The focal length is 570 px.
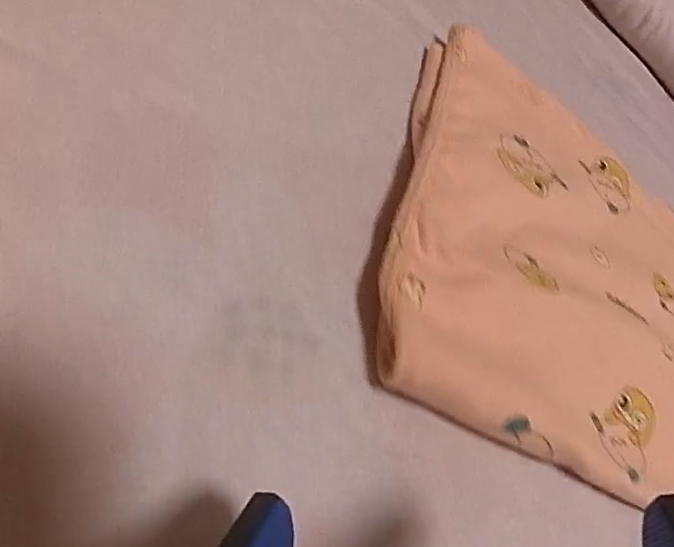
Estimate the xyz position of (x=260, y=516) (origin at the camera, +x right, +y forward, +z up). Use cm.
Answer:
(-1.7, 10.5, -4.7)

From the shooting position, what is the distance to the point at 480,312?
231 millimetres

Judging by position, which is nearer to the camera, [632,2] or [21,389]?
[21,389]

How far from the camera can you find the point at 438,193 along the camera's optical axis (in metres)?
0.252

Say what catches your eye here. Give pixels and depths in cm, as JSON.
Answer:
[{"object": "garment", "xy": [572, 313], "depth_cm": 25.7}, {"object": "bed", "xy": [55, 118], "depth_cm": 18.7}]

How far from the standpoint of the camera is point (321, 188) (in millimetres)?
234

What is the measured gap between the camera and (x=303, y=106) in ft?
0.818

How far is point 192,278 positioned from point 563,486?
178mm

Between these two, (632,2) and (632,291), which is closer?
(632,291)

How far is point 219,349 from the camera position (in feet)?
0.599

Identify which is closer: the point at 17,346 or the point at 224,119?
the point at 17,346

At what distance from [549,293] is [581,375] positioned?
0.137 feet

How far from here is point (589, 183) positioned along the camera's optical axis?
12.50 inches

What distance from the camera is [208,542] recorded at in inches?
5.93

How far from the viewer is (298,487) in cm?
17.3

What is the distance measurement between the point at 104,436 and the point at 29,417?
0.94 inches

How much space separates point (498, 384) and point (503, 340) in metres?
0.020

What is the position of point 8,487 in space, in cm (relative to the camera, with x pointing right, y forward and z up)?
(-9.4, 13.1, -5.2)
